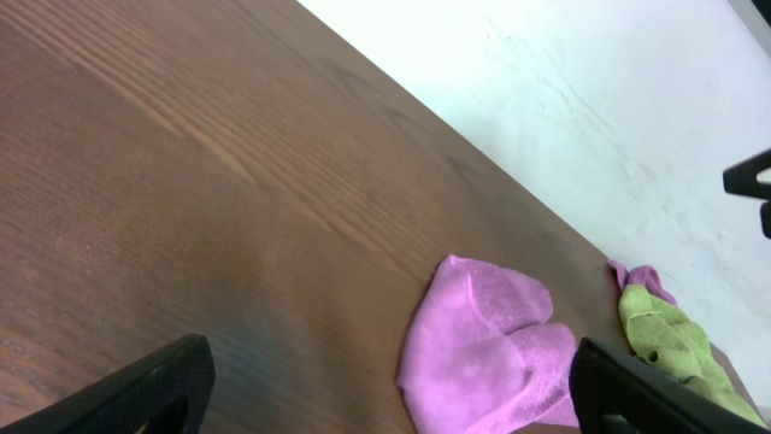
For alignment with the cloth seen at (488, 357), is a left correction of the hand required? No.
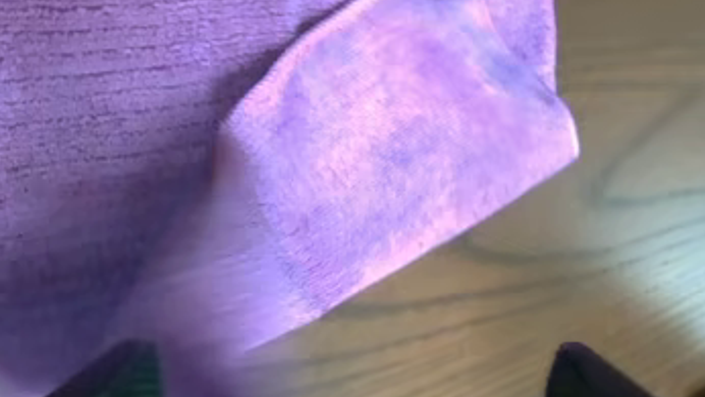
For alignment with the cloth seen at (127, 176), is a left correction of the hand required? Yes.
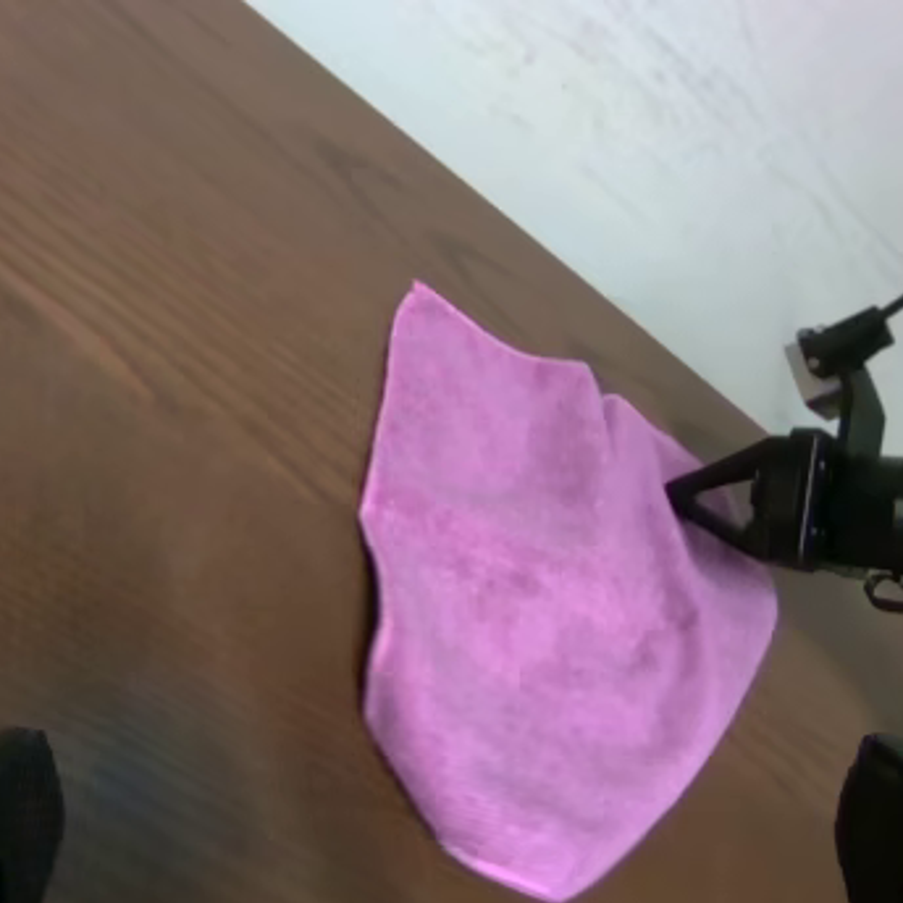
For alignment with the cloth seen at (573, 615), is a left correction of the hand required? No.
